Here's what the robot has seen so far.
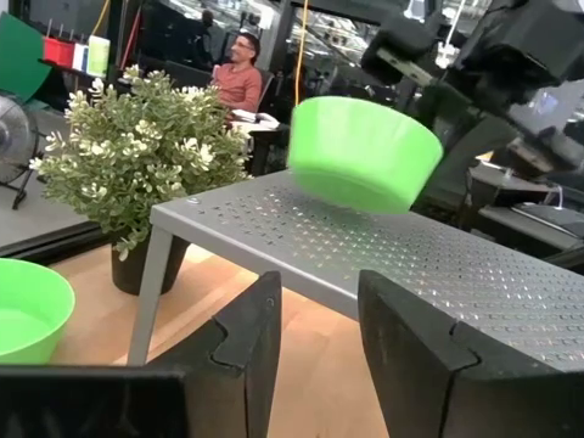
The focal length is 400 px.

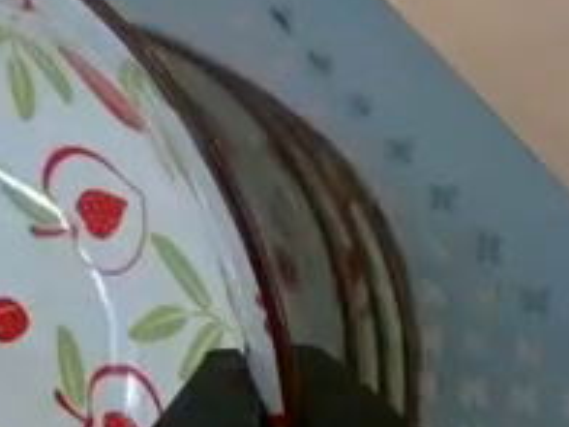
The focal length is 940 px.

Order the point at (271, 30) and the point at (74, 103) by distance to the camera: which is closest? the point at (74, 103)
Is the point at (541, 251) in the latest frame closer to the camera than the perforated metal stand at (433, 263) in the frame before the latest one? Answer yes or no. yes
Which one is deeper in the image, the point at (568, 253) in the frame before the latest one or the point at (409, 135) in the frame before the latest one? the point at (568, 253) in the frame before the latest one
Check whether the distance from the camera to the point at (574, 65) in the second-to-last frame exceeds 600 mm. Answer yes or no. no
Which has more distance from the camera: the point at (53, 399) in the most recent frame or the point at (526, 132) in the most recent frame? the point at (526, 132) in the most recent frame
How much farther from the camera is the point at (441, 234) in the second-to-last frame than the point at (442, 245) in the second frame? 119 mm
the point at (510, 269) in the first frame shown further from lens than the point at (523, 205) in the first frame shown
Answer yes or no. no
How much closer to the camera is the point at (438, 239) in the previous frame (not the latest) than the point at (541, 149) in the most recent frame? 55 mm
